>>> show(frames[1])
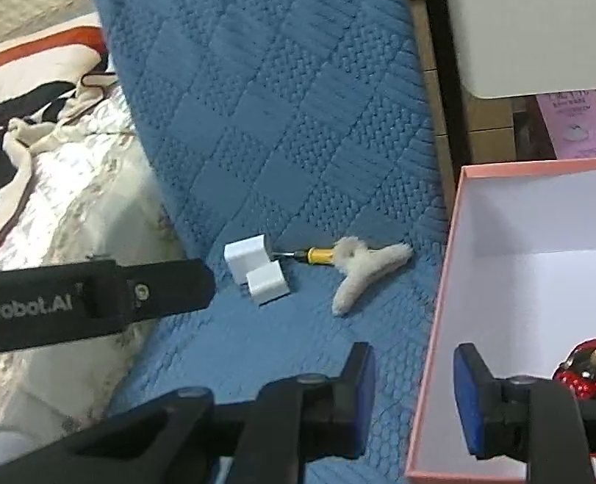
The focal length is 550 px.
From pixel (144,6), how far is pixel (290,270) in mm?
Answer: Around 319mm
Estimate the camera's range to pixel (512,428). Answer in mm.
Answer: Around 85mm
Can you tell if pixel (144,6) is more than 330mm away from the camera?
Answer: Yes
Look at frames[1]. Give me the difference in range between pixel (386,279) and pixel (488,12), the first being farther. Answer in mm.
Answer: Around 173mm
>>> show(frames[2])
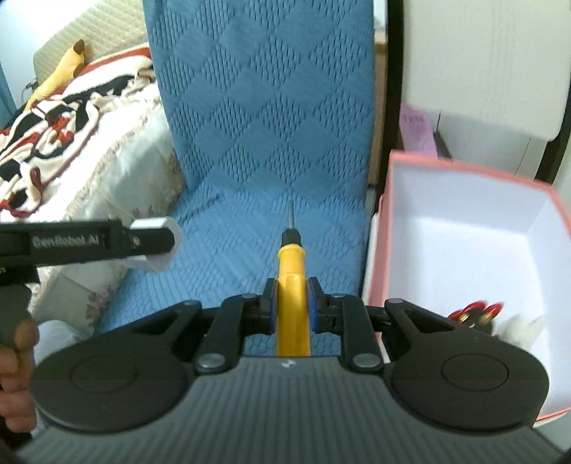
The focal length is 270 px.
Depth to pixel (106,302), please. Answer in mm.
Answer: Around 361mm
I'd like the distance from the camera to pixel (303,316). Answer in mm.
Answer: Around 112mm
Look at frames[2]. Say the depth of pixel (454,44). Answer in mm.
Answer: Around 197mm
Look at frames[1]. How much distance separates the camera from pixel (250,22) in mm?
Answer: Around 450mm
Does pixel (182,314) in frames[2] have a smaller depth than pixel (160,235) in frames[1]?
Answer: Yes
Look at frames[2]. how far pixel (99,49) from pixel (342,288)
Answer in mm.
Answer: Around 1510mm
